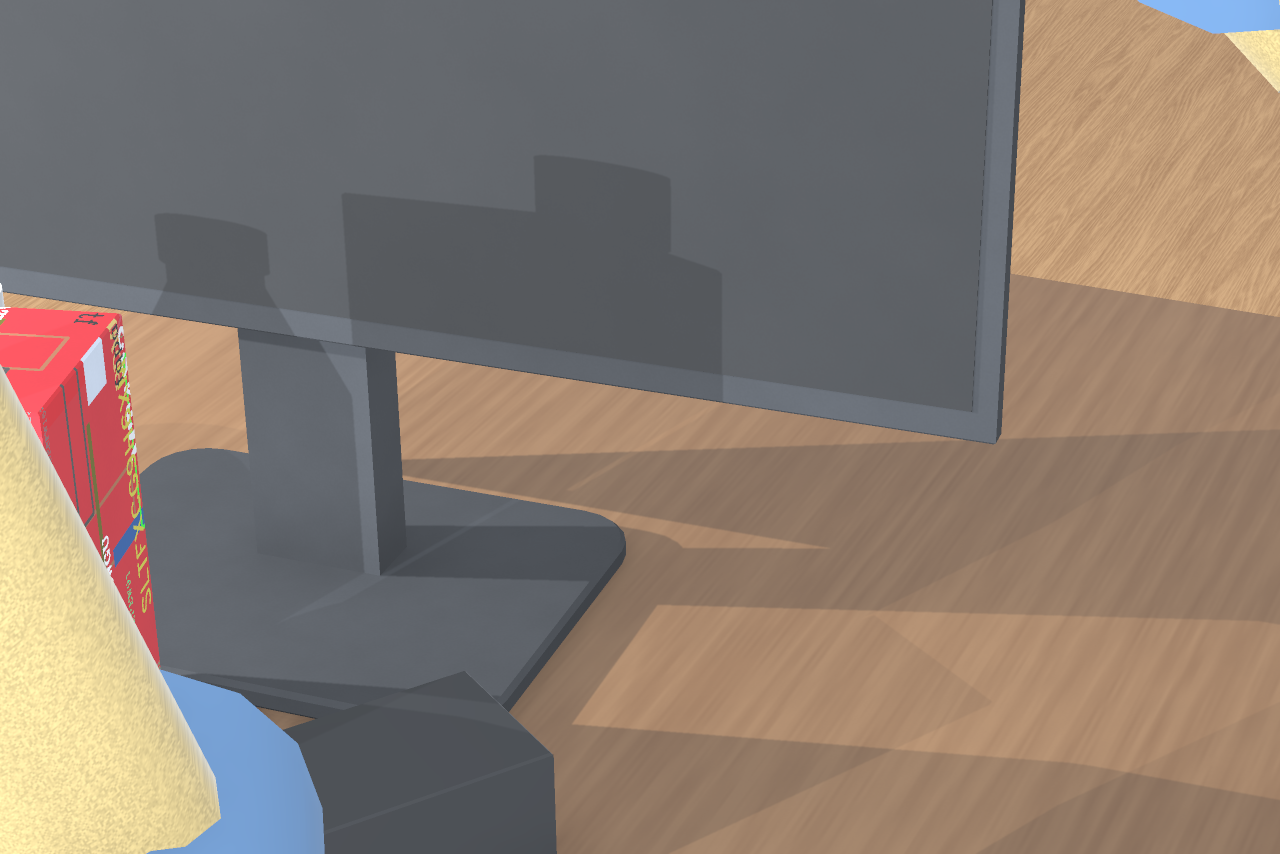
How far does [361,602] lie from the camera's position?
3.386 ft

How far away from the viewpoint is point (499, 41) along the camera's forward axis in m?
0.917

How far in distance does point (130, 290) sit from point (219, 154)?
7.7 centimetres

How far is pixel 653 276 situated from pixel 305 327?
147 mm

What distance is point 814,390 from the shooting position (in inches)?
36.72

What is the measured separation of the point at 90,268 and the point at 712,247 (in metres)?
0.259

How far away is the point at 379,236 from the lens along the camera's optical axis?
969 millimetres

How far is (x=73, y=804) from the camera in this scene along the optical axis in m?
0.576

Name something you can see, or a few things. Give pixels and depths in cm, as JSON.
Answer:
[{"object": "monitor", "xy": [501, 243], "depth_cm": 95.2}]

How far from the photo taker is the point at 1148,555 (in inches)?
42.44

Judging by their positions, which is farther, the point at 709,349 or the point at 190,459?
the point at 190,459

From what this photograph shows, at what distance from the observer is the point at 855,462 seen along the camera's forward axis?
115.4 cm

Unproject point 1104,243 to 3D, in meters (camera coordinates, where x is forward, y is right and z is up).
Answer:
(3.313, 0.584, 0.231)

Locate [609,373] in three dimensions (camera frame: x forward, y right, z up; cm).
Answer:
(96.0, -1.1, 1.9)

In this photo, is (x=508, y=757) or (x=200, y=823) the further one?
(x=508, y=757)

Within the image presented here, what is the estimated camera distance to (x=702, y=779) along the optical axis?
93.8cm

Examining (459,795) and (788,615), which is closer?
(459,795)

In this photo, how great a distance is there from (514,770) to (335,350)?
0.763ft
